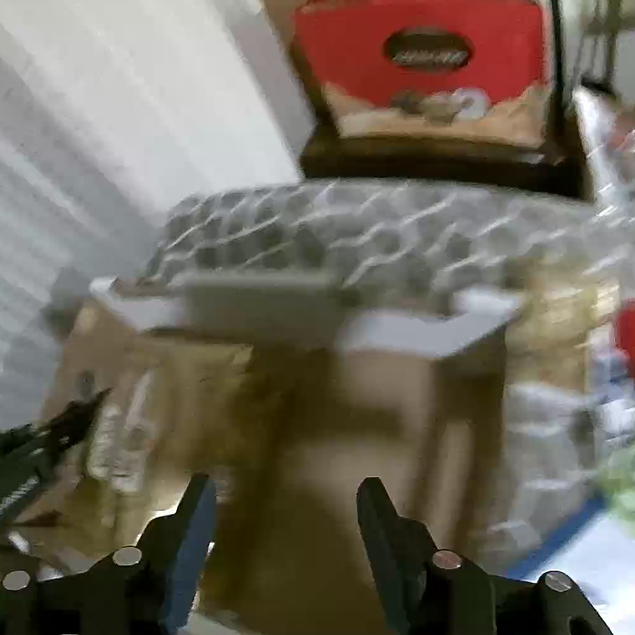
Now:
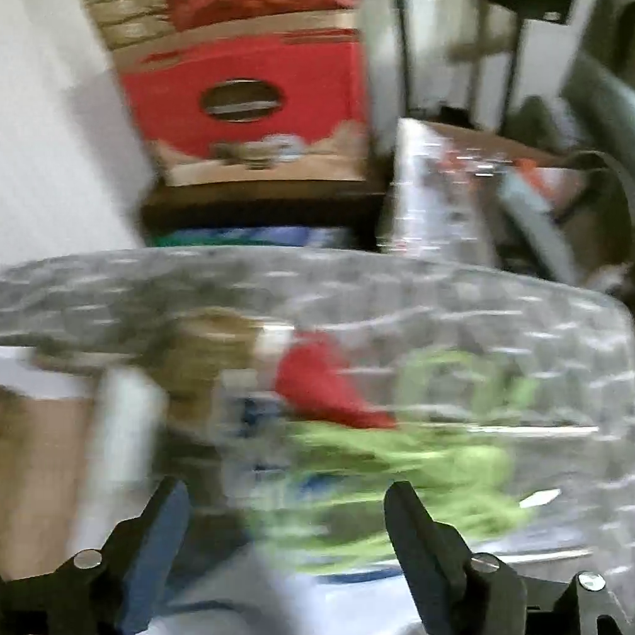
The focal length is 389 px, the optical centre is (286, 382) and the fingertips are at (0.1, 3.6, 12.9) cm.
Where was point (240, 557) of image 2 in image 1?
[589, 528]
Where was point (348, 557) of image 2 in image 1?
out of view
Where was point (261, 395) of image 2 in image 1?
[613, 358]
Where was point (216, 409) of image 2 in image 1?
[587, 371]
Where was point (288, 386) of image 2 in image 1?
[629, 351]
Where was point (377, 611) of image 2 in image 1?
out of view
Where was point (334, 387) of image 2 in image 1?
out of view
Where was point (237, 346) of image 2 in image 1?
[582, 303]
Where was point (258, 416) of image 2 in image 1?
[618, 380]
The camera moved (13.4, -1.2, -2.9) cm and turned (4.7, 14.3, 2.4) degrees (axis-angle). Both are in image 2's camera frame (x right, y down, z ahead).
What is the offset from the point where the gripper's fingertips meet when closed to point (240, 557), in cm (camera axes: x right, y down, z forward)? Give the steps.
In image 1: (589, 528)
Lens distortion: too large to triangulate
Depth ≈ 18.9 cm
Right of the camera ≈ -2.4 cm
Down from the camera ≈ 9.2 cm
From the fingertips = (right, down, depth) − fingertips = (-2.4, 9.2, 18.9) − (0.1, 3.6, 12.9) = (-2.5, 5.6, 6.0) cm
Between the fingers? no
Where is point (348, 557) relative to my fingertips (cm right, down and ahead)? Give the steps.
In image 1: out of view, so can't triangulate
Depth ≈ 17.3 cm
Right of the camera ≈ 3.0 cm
Down from the camera ≈ 8.4 cm
From the fingertips = (right, down, depth) − fingertips = (3.0, 8.4, 17.3) − (0.1, 3.6, 12.9) = (2.9, 4.8, 4.4) cm
Between the fingers? no
